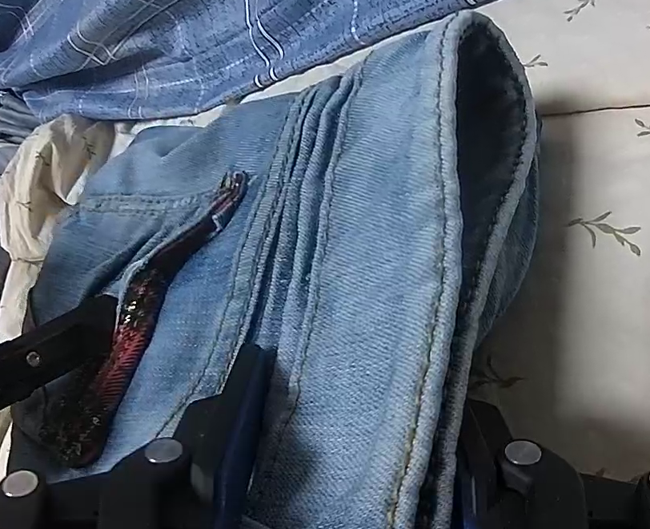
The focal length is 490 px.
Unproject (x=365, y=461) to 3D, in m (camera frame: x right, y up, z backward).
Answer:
(0.007, -0.035, -0.083)

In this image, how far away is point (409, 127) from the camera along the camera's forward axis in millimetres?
112

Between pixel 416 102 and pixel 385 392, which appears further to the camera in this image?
pixel 416 102

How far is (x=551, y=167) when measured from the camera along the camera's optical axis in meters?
0.156

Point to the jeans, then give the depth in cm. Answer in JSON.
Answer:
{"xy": [376, 239], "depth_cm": 10.6}

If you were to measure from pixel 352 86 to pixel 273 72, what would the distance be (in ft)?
0.639

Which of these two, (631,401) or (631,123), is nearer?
(631,401)

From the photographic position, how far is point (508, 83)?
11.7 centimetres

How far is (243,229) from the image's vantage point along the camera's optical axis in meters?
0.145

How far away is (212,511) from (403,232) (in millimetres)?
66

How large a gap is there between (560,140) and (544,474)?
12.8 centimetres

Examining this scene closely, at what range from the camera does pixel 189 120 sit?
0.370 meters

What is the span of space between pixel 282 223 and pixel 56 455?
115 millimetres

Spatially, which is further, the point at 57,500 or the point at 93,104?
the point at 93,104

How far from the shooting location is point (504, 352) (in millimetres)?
136

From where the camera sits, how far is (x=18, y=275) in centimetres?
39.3

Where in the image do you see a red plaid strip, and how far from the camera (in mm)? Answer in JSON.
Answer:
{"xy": [136, 327], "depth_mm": 154}

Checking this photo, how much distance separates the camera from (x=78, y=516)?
2.69 inches

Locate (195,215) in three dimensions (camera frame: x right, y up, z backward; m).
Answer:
(-0.044, 0.016, -0.162)
